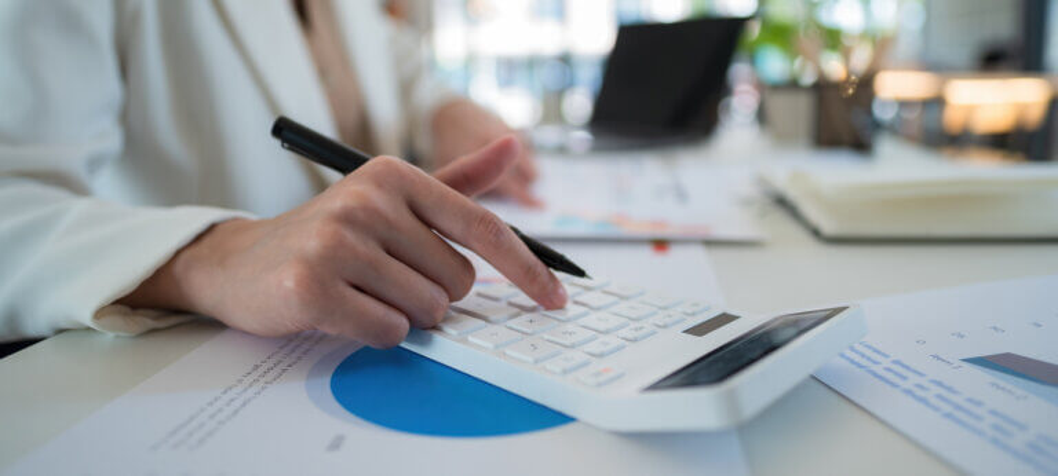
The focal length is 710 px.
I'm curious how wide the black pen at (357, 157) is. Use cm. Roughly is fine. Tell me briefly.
1 centimetre wide.

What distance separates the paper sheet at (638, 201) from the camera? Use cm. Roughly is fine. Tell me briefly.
49 centimetres.

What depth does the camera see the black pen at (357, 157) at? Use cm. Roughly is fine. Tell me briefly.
Somewhere near 31 centimetres.

